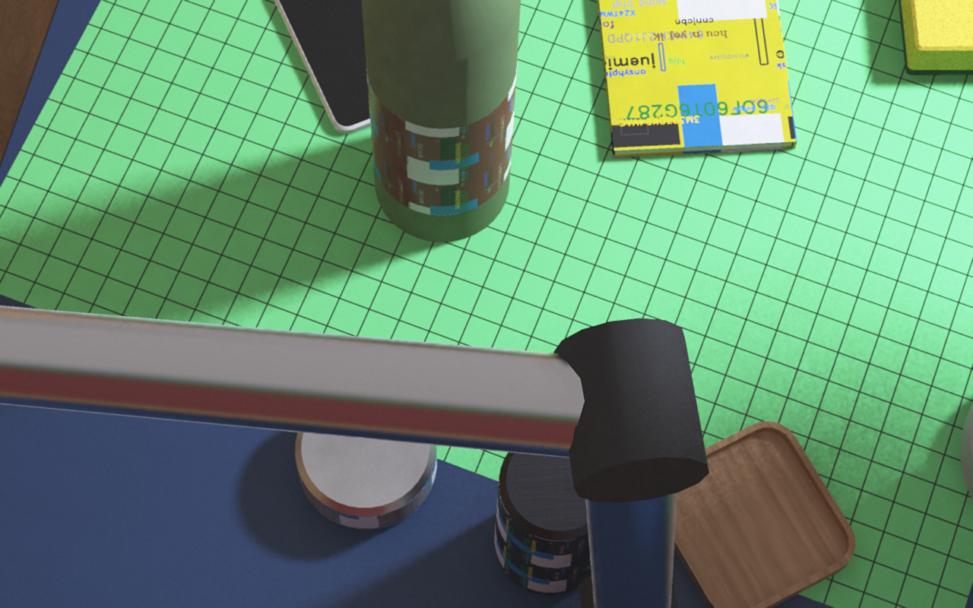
the can at pixel [541, 524] distance to camera ... 1.15 m
estimated depth of the surface at [729, 496] ... 1.28 m
depth of the tray at pixel [759, 522] ... 1.27 m
